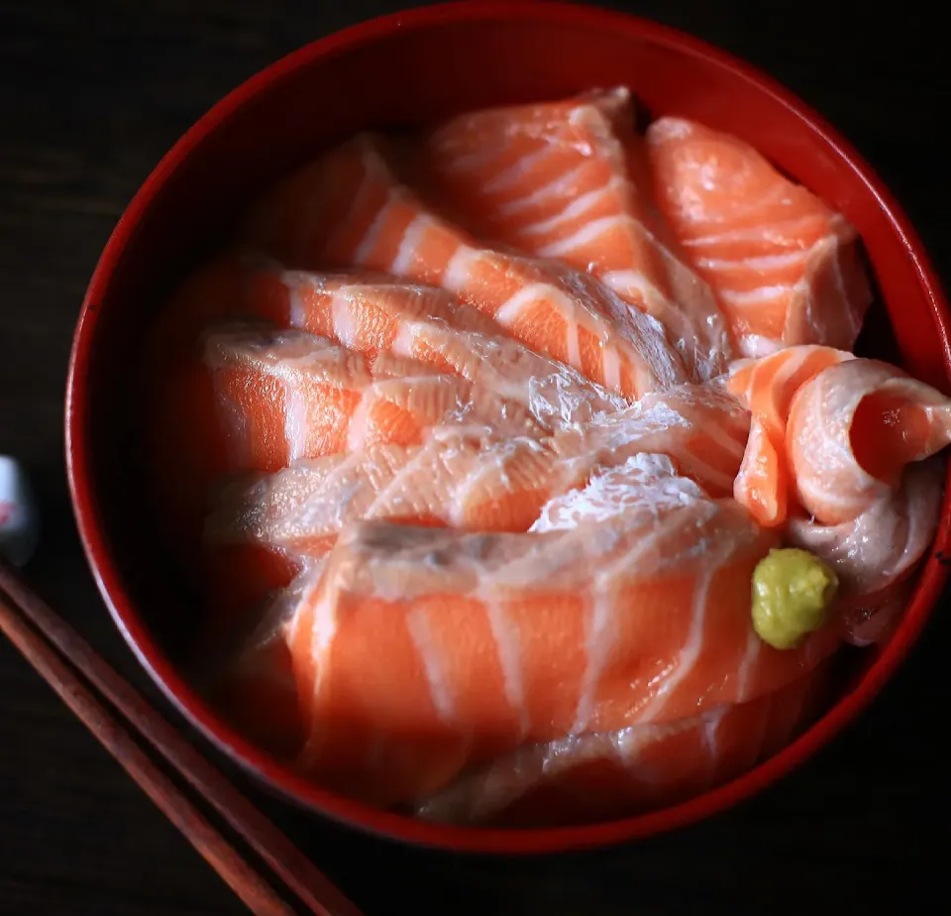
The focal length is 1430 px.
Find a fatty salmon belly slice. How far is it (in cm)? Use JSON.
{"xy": [523, 641], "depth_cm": 20.8}
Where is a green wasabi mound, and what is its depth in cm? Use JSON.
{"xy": [791, 596], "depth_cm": 20.7}
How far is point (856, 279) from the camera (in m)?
0.24
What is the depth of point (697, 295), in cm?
23.9
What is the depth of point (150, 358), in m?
0.24
